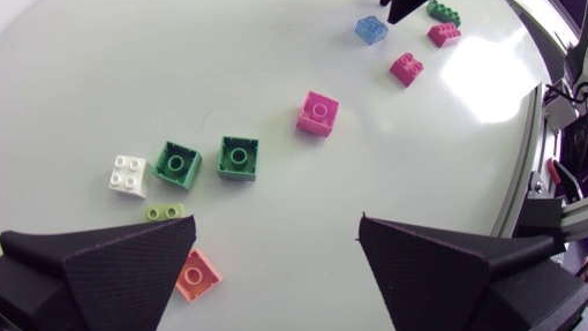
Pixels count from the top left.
Which of the two, the spot at (96,105) or the spot at (370,69), is further from the camera?
Answer: My answer is the spot at (370,69).
I'd like to know the distance between the spot at (250,129) and the spot at (135,1).
Answer: It comes to 29.2cm.
Depth estimate for the spot at (276,213), please.
Answer: 21.9cm from the camera.
Between the spot at (370,69) and the spot at (263,151), what's the distance?
Answer: They're about 16.5cm apart.
